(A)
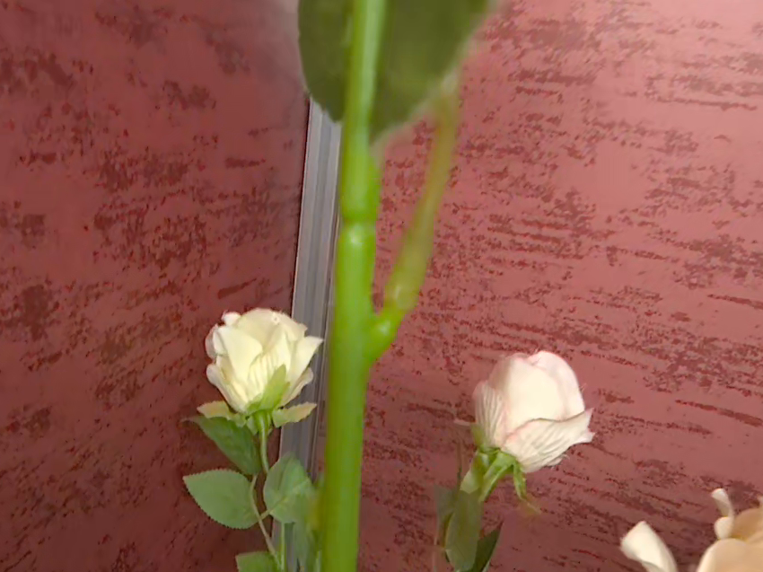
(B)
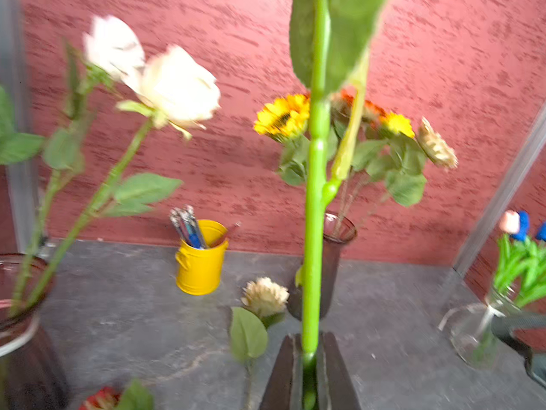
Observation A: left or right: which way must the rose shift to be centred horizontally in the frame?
left
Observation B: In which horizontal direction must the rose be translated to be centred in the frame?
right
